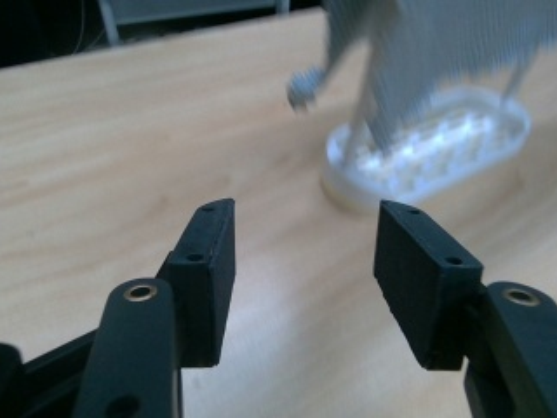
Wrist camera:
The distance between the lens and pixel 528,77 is thirty-eight centimetres.
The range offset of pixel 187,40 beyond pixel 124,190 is sixteen centimetres.
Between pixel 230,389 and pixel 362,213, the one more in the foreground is pixel 230,389.
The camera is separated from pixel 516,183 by twenty-six centimetres.
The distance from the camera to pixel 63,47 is one hundred sixty-three centimetres.
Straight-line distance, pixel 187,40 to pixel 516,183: thirty-four centimetres.
